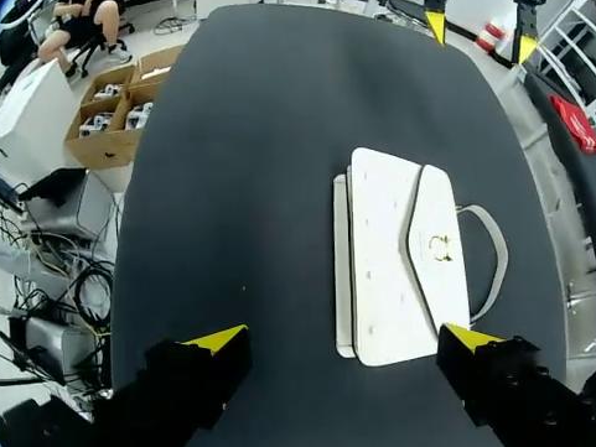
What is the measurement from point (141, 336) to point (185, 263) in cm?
9.3

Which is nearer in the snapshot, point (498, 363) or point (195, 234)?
point (498, 363)

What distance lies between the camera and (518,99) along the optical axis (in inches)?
74.66

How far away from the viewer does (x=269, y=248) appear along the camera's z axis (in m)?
0.267

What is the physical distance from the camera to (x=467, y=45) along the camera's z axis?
6.987 ft

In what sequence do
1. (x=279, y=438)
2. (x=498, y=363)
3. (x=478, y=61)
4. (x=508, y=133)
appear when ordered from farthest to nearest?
(x=478, y=61) → (x=508, y=133) → (x=279, y=438) → (x=498, y=363)

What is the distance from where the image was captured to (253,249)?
264 mm

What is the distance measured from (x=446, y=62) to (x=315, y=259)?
57.3 centimetres

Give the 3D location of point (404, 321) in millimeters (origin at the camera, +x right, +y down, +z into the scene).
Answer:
(88, 84, 198)

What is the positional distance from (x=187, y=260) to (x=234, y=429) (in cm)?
17.8

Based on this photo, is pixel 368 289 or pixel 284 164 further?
pixel 284 164

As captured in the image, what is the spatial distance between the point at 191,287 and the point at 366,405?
215mm

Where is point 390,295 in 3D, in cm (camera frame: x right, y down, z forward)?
(7.7, 6.1, 20.5)

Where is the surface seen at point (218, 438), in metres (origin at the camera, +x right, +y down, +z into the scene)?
(-0.092, 0.212, 0.189)

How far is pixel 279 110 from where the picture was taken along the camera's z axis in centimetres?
33.4

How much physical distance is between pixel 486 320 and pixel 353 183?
0.254 m

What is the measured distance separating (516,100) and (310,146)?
3046 mm

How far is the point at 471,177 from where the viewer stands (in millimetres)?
339

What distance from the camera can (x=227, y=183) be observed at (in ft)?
0.941

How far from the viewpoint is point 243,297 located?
0.246 meters

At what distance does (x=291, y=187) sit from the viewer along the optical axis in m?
0.294

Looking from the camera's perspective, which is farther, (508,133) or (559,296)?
(508,133)

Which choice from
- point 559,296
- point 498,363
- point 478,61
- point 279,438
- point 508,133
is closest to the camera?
point 498,363
